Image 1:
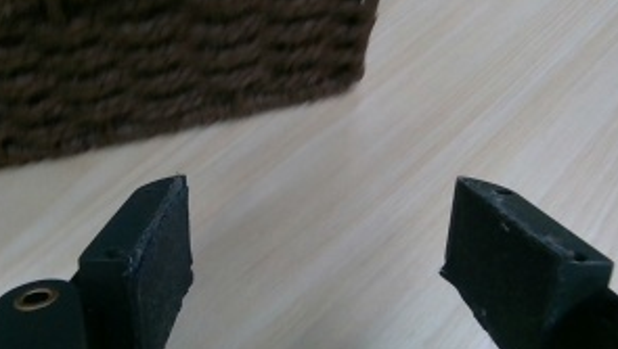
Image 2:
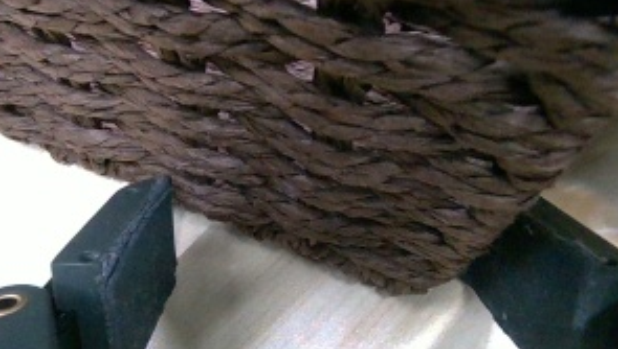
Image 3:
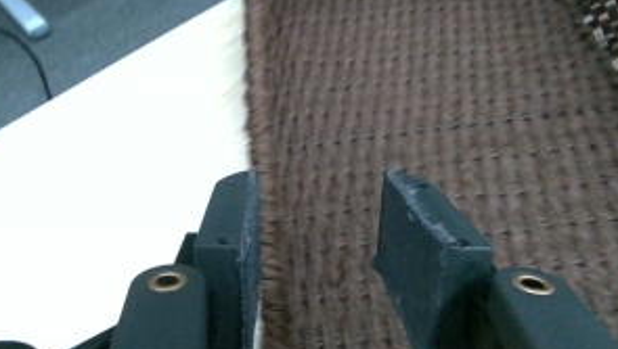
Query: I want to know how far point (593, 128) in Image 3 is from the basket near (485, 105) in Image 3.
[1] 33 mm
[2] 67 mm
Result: [2] 67 mm
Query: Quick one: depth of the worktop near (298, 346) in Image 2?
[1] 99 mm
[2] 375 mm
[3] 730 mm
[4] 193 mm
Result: [1] 99 mm
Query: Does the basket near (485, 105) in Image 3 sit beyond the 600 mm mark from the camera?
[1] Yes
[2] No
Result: [2] No
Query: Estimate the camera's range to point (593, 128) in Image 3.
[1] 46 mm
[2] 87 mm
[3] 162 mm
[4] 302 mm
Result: [4] 302 mm
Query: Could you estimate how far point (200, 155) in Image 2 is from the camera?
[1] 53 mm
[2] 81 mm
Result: [2] 81 mm
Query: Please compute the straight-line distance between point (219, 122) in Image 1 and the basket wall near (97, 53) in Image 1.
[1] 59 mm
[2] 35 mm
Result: [1] 59 mm
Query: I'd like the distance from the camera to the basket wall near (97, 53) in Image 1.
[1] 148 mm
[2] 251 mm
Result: [1] 148 mm
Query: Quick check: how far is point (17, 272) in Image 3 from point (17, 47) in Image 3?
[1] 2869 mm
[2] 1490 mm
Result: [2] 1490 mm
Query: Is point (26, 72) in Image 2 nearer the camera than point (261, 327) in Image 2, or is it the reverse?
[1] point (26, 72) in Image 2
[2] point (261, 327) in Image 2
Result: [1] point (26, 72) in Image 2
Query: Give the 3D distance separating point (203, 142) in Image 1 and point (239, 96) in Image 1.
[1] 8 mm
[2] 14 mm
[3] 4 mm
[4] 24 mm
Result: [4] 24 mm
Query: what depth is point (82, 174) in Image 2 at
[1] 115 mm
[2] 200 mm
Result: [1] 115 mm
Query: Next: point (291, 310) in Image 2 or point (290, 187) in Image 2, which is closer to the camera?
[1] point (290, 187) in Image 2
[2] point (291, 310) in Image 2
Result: [1] point (290, 187) in Image 2
